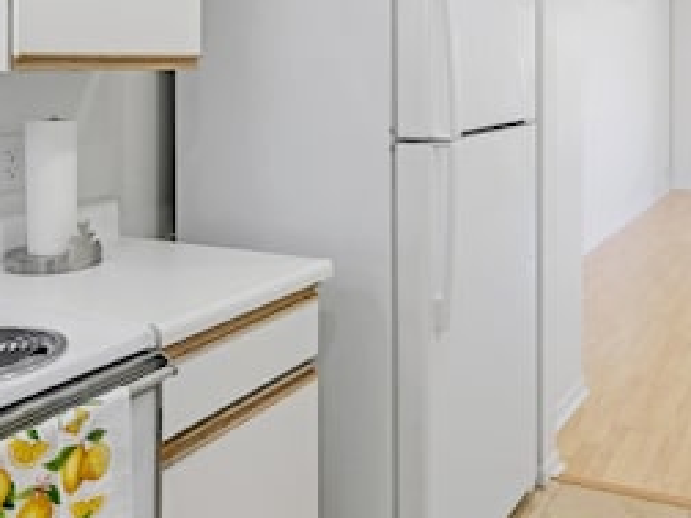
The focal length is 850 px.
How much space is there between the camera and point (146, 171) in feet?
8.13

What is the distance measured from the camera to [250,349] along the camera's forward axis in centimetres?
183

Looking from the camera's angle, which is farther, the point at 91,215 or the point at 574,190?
the point at 574,190

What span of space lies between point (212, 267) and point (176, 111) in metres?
0.55

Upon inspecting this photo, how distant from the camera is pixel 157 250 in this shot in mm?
2201

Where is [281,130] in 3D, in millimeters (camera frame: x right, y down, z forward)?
(-148, -322, 2156)

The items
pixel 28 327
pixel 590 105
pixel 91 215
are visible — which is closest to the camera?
pixel 28 327

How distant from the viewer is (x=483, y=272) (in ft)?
7.51

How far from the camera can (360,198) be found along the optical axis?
6.83 ft

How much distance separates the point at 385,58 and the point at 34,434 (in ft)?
3.43

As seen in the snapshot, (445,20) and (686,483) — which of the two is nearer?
(445,20)

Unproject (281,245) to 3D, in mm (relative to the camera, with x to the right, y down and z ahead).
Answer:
(-145, -43, 2214)

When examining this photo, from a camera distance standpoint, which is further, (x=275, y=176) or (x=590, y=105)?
(x=590, y=105)

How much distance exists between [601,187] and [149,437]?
518 centimetres

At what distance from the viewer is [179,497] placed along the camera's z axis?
1.72 metres

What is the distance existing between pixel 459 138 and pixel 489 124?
0.70 ft

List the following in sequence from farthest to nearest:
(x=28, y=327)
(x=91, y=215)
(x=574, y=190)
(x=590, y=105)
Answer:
(x=590, y=105)
(x=574, y=190)
(x=91, y=215)
(x=28, y=327)

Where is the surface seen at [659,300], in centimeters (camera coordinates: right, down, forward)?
(181, 25, 476)

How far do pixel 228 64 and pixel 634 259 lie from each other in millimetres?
4262

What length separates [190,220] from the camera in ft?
7.74

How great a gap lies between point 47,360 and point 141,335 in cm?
16

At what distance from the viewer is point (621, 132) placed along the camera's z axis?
663 cm

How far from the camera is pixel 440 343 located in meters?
2.11
